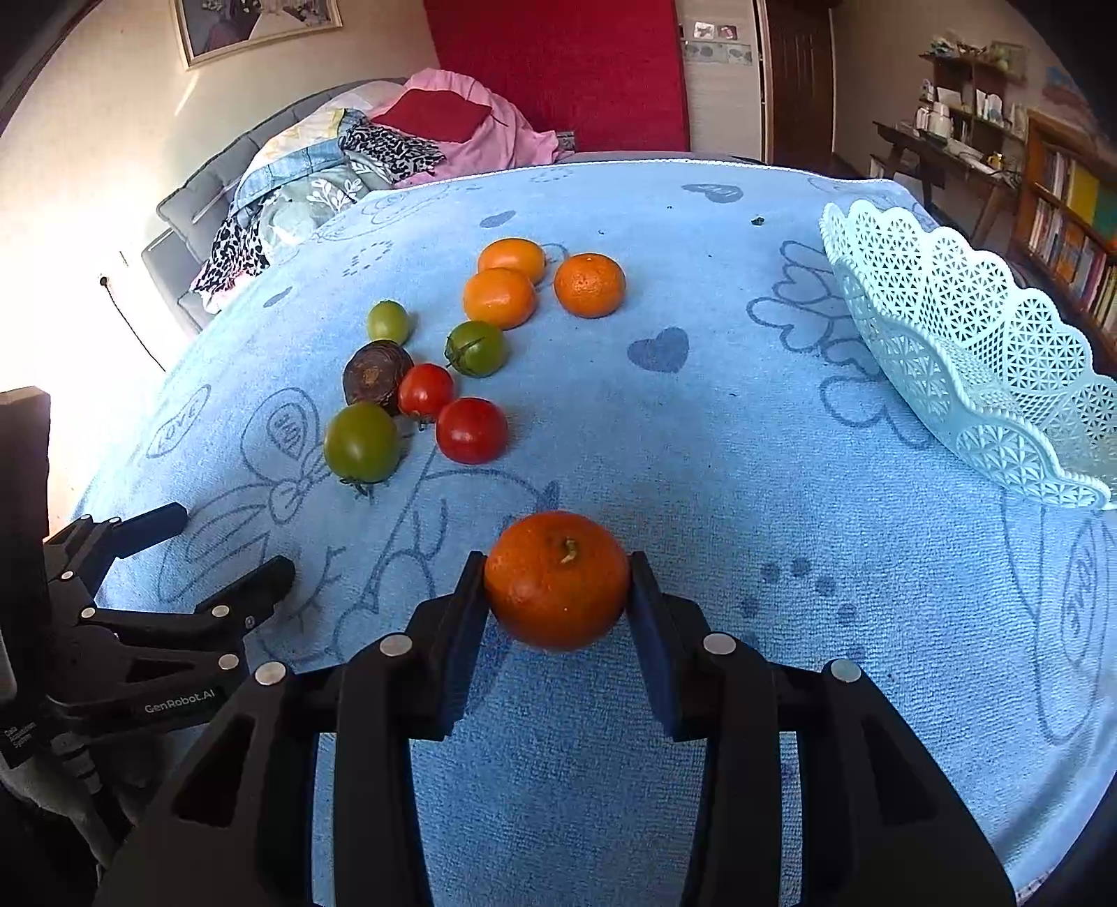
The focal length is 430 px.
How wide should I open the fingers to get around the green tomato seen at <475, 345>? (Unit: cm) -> 3.0cm.
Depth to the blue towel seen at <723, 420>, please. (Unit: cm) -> 17.2cm.
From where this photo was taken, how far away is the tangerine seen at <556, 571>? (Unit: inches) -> 3.9in.
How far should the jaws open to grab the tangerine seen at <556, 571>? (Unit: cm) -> 3.7cm.
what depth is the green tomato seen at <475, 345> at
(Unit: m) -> 0.197m.
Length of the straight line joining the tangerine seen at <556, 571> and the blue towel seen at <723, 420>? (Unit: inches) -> 4.3in.
